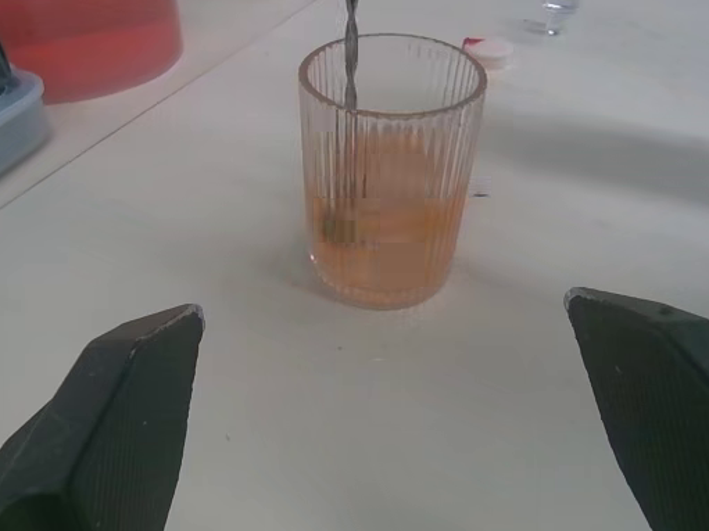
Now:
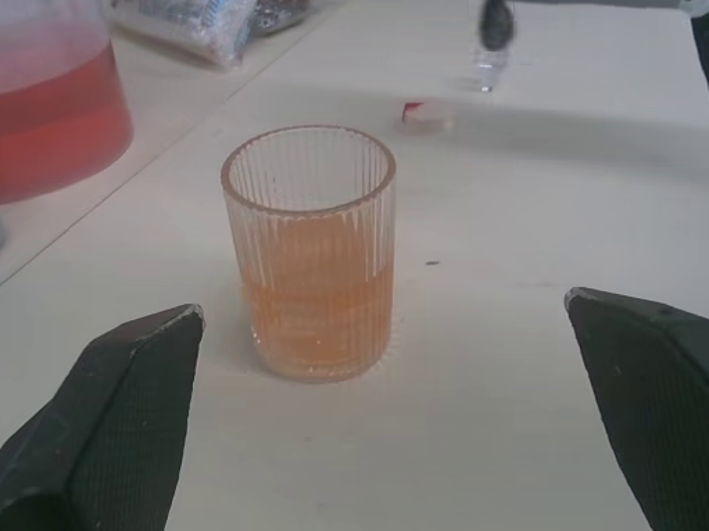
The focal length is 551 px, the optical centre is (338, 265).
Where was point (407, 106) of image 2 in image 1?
[466, 41]
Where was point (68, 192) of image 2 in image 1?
[115, 98]
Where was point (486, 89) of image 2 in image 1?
[551, 32]
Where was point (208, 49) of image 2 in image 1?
out of view
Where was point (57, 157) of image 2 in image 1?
[107, 60]
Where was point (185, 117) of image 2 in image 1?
[236, 36]
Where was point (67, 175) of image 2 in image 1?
[115, 80]
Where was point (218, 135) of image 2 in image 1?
[269, 55]
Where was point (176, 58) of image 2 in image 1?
out of view
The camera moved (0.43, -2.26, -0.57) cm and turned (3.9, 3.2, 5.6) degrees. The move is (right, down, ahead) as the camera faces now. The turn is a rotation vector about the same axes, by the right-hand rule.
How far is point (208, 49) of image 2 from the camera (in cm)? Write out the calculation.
Same point in image 1: out of view, so can't triangulate
Depth by eye ≈ 52.0 cm
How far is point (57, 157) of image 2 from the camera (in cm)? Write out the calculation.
Same point in image 1: (107, 60)
Lens distortion: small
With the camera's turn undone = (107, 60) rotated by (-3.9, -3.2, -5.6) degrees = (58, 122)
Parallax in y = 122 − 157 = -35 px
Pixels from centre = 122 − 265 = -143 px
Depth = (focal length × move down − pixels from centre × move ahead) ÷ parallax = (551 × (-2.26) − (-143) × (-0.57)) ÷ (-35) = (-1245.26 − 81.51) ÷ (-35) = -1326.77 ÷ (-35) = 37.9 cm
